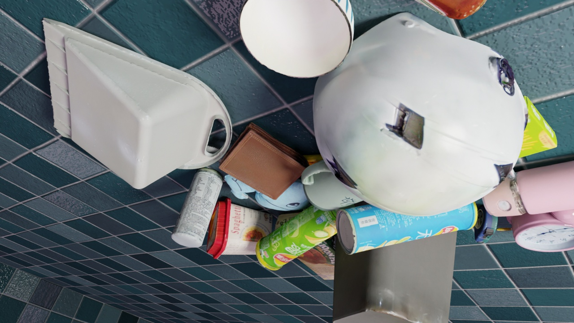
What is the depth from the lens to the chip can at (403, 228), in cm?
64.5
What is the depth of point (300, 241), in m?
0.74
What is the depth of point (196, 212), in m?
0.75
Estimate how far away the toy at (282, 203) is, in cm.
77.1
